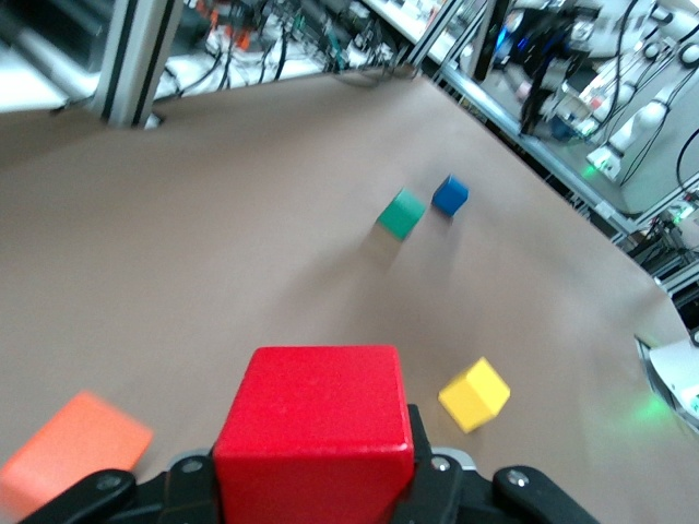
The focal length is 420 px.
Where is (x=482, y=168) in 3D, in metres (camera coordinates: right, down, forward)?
(0.363, -0.276, 1.185)

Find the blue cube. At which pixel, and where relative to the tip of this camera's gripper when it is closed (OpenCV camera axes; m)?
(449, 195), offset (0.197, -0.199, 0.654)

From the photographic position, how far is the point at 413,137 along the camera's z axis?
1.027 meters

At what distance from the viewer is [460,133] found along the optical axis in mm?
1300

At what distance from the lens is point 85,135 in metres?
0.439

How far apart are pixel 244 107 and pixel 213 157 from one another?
0.170 m

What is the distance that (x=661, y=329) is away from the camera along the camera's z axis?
1144 mm

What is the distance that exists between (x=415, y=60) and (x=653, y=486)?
1.347 meters

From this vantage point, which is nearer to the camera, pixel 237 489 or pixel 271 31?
pixel 237 489

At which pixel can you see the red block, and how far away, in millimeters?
(316,420), 109 millimeters

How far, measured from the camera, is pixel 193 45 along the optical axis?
65.2 cm

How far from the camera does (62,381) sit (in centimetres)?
28.5

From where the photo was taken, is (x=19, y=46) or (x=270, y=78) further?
(x=270, y=78)

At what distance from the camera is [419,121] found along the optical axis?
3.739ft

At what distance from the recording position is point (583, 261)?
1.147 m

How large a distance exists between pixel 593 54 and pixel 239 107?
1.644 ft

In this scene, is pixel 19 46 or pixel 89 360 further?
pixel 19 46

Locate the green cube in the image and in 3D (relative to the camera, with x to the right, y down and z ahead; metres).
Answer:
[402,213], at (0.075, -0.081, 0.646)

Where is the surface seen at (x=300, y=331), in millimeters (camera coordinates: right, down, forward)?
(-53, 65, 430)

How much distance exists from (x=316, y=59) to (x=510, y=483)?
103.5cm
